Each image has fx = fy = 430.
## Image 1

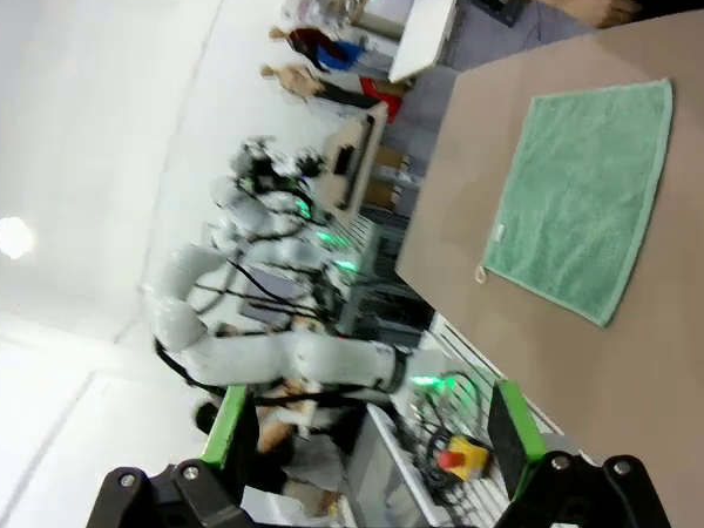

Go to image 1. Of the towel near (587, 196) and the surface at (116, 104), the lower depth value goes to the towel near (587, 196).
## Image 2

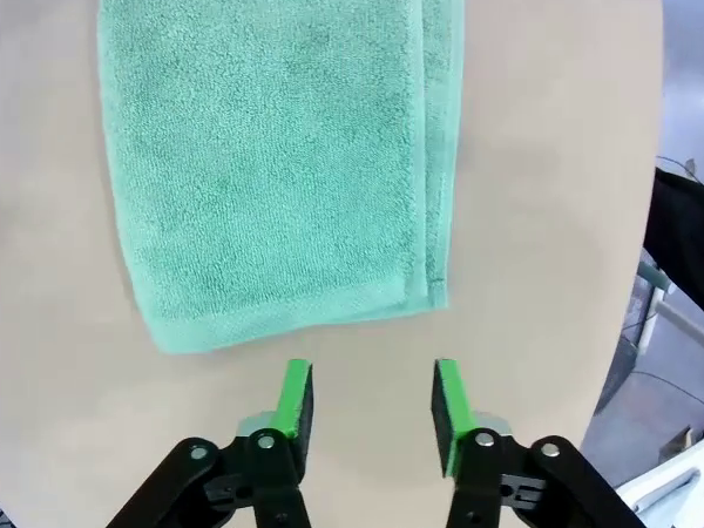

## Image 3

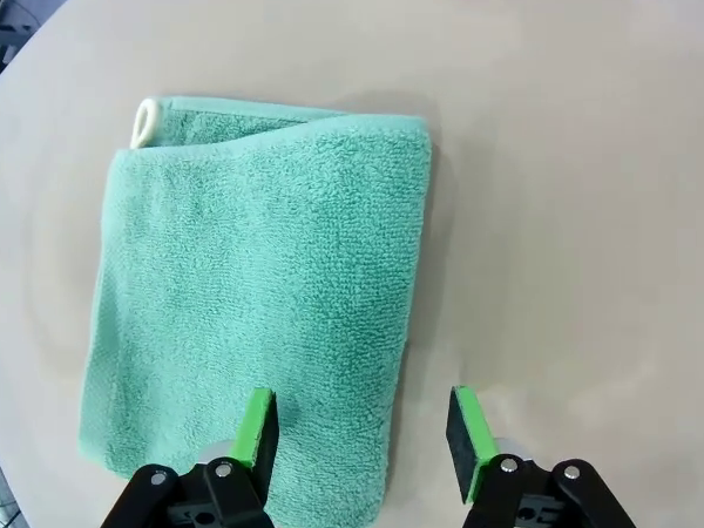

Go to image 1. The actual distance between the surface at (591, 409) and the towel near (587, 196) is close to 29 cm.
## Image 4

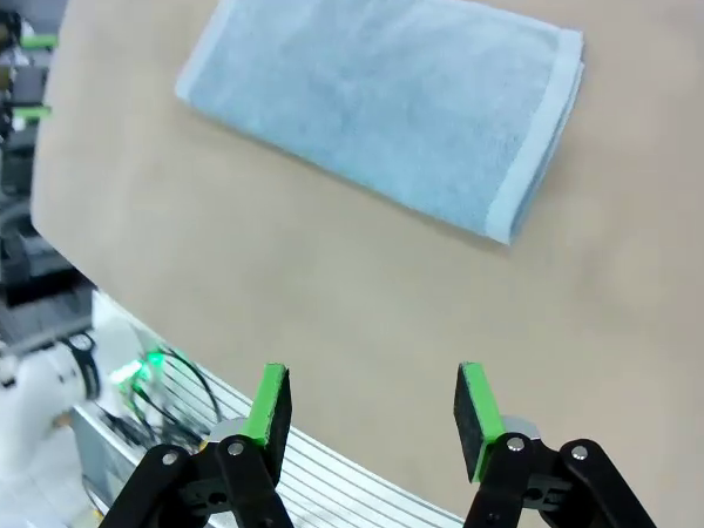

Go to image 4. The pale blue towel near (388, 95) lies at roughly 33 cm from the camera.
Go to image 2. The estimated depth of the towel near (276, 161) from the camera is 20 cm.
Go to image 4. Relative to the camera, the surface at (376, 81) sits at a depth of 33 cm.
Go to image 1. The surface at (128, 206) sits 475 cm from the camera.
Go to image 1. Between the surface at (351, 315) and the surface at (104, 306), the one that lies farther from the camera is the surface at (104, 306).
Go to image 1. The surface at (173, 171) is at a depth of 475 cm.
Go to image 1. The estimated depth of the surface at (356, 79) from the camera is 477 cm.
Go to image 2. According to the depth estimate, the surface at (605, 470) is 189 cm from the camera.
